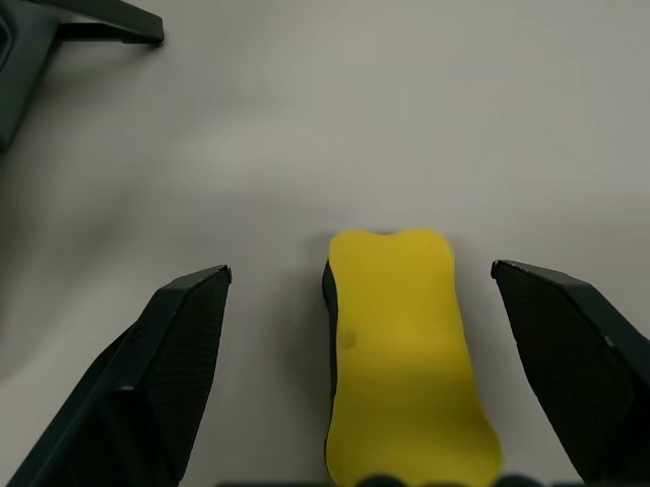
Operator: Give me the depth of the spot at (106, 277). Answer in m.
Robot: 0.125
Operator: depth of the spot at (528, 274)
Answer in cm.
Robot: 8.6
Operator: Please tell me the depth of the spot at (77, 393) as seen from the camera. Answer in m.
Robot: 0.058
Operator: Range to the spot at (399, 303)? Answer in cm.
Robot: 10.6
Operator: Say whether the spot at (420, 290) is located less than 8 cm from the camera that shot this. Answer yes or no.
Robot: no
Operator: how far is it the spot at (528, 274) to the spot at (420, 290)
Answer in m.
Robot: 0.029
